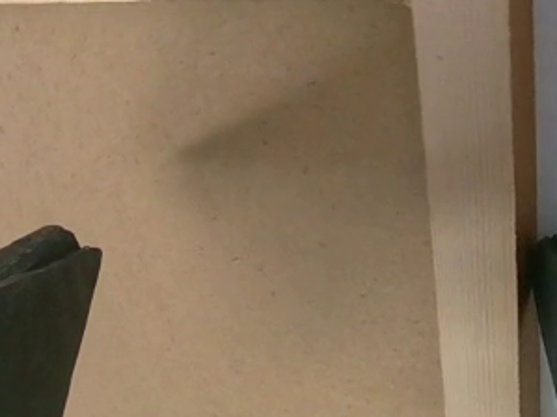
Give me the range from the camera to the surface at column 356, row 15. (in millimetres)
Estimated at 138 mm.
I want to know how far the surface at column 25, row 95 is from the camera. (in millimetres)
Looks like 181 mm.
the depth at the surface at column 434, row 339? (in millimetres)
Looks like 163 mm.
